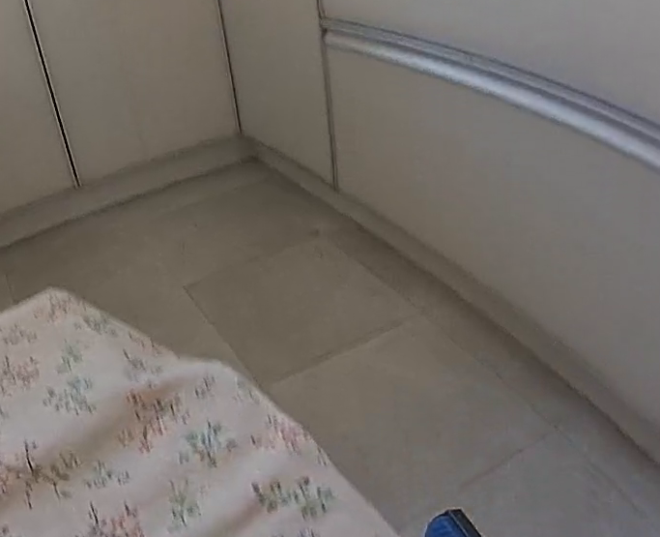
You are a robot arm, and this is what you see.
camera range to the surface at (484, 196) (cm): 78.7
real distance the surface at (312, 70) to the surface at (484, 196) (cm): 41.4
the surface at (312, 70) to the surface at (232, 519) depth separation (cm): 67.1
camera-to-surface at (51, 250) distance (cm): 115.7
range to the surface at (292, 179) (cm): 129.9
the surface at (140, 361) distance to camera (cm): 49.1
the surface at (533, 456) z distance from camera (cm): 70.5
